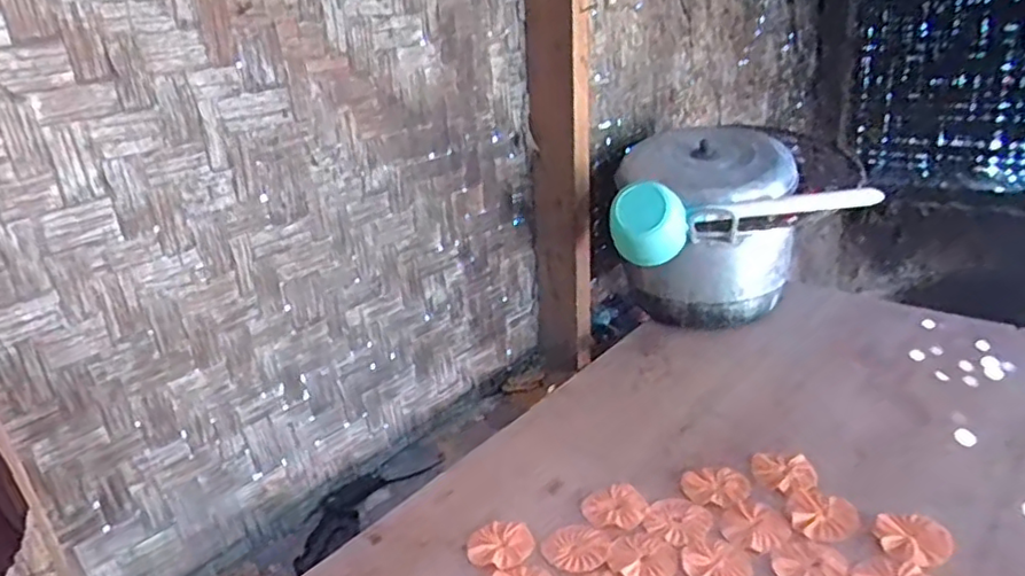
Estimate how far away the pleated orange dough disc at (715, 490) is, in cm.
84.8
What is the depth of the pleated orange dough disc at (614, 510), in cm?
83.3
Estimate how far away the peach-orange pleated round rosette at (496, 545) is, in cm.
79.0
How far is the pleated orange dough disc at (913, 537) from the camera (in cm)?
73.5
